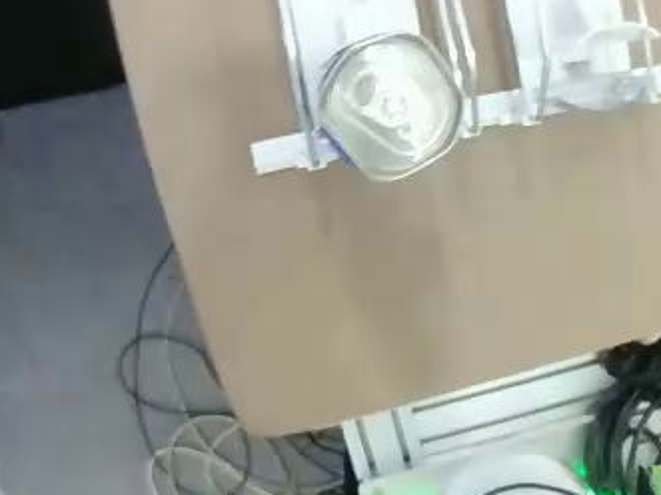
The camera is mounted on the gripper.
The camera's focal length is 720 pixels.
Query: Is the surface at x=184, y=56 in excess of 22 centimetres from the lens? (Y/N)
Result: Y.
Query: How much distance separates the camera from the surface at x=598, y=178? Use centimetres. Number only.
Result: 40.1
Query: I'd like the distance from the camera to the surface at x=96, y=152. Use centimetres. Number only.
Result: 129.3
